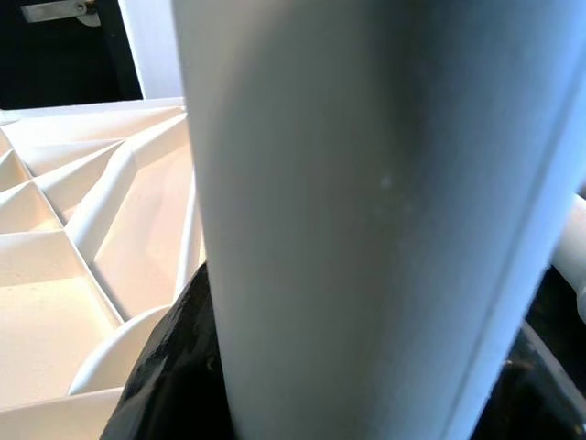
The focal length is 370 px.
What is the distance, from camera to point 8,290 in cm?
20.9

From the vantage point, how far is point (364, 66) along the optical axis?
0.131 ft

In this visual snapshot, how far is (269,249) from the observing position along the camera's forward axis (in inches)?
2.02

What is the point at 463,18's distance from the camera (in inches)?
1.48

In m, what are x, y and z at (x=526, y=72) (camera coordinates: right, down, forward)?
(0.025, -0.016, 0.040)

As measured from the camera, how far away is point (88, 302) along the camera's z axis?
0.639ft

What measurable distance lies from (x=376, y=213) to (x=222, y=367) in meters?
0.037

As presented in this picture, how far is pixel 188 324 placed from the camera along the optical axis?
0.214ft

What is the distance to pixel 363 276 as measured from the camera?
1.90 inches

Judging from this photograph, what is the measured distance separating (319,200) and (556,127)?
0.030 meters

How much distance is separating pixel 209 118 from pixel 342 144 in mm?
19

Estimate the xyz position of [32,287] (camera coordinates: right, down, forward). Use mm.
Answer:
(-150, 40, 210)

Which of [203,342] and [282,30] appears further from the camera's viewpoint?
[203,342]

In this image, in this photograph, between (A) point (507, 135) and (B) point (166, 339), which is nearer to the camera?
(A) point (507, 135)

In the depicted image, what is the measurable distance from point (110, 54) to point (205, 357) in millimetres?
717

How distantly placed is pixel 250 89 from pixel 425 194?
2.4cm

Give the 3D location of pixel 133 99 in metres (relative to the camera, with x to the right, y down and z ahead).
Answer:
(-0.275, -0.202, 0.628)

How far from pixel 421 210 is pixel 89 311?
0.639ft

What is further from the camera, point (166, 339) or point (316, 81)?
point (166, 339)

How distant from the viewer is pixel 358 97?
4.1cm

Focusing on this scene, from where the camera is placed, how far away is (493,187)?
4.5 cm
